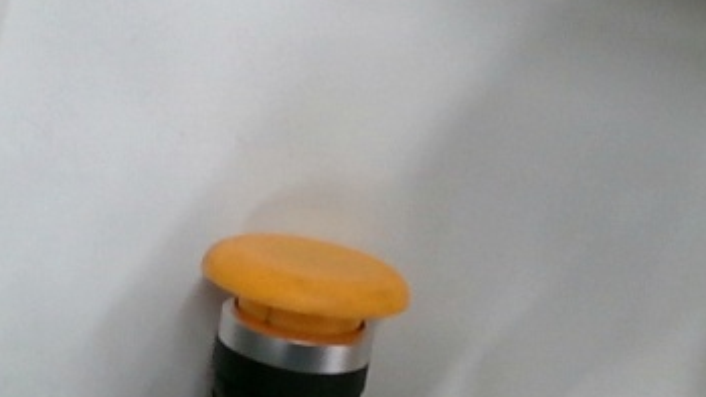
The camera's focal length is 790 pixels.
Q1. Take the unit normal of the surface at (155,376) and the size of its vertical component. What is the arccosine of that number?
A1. 2°

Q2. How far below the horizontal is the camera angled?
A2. 79°

